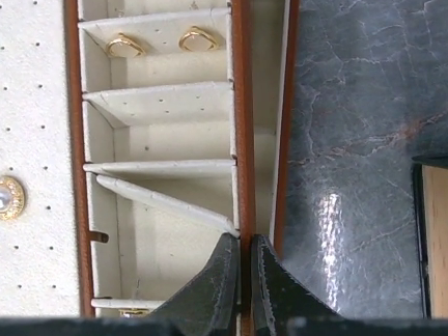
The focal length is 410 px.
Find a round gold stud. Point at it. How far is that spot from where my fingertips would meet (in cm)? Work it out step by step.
Where the fingertips would meet: at (246, 242), depth ≈ 14.9 cm
Round gold stud: at (5, 195), depth ≈ 14.5 cm
Forward = object depth - fingertip depth = 14.5 - 14.9 = -0.4 cm
Right of the fingertips ≈ -8.7 cm
Down from the fingertips ≈ -1.7 cm
Distance = sqrt(forward^2 + right^2 + down^2) = sqrt((-0.4)^2 + (-8.7)^2 + (-1.7)^2) = 8.9 cm
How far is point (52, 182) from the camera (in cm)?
14.4
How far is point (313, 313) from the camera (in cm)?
7.8
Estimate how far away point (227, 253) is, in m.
0.119
